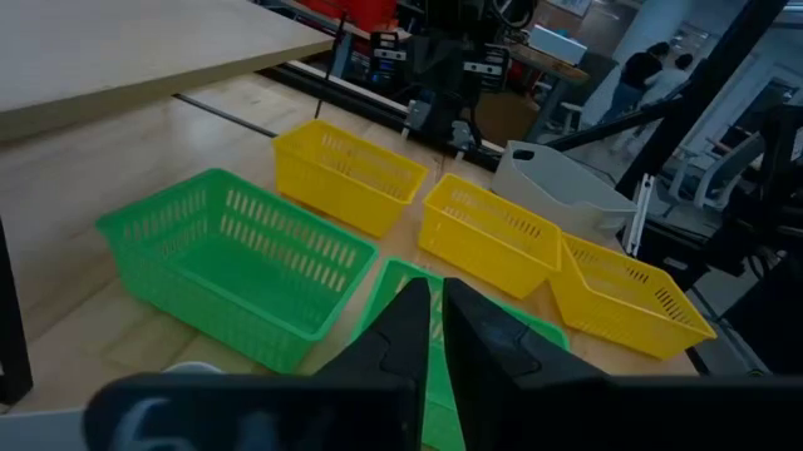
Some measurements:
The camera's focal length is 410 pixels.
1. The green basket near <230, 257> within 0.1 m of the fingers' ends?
No
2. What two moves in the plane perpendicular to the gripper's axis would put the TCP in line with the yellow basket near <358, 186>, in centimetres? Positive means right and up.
(-5.6, -4.0)
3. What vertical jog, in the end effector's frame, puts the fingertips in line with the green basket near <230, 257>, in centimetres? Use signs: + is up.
-7.8
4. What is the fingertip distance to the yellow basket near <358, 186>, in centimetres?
29.6
